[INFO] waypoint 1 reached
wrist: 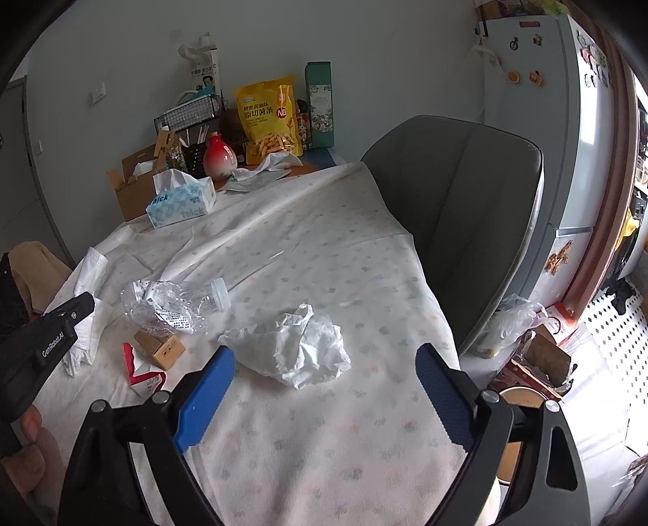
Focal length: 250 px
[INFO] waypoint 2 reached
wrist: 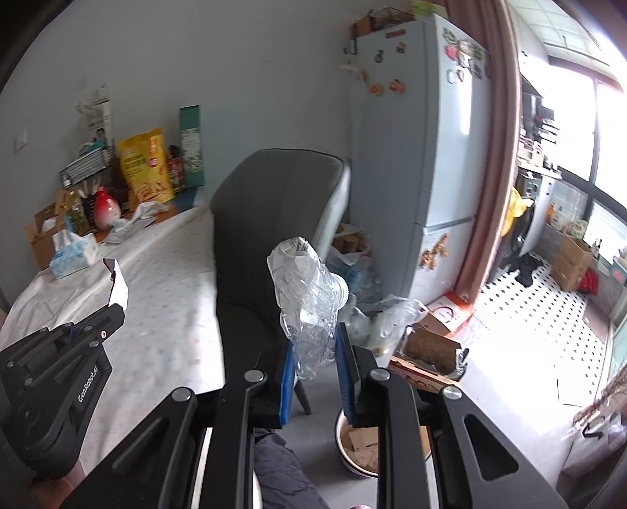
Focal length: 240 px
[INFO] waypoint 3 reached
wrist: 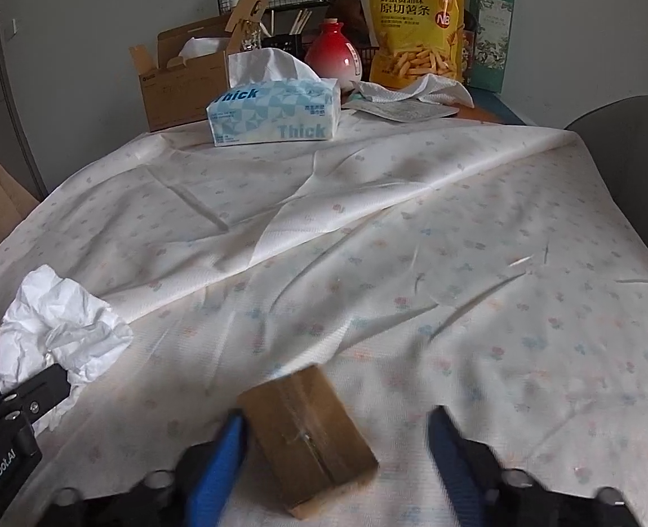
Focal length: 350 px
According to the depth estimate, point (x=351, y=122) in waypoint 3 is 421 millimeters from the camera.
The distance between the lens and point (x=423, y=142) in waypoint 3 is 309 millimeters.
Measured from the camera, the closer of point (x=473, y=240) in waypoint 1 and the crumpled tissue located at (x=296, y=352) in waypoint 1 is the crumpled tissue located at (x=296, y=352) in waypoint 1.
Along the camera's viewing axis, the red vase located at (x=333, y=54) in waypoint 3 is 522 millimeters out.
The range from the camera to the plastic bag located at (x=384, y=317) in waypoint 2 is 991 millimeters.
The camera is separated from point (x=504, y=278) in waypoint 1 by 288 millimeters.
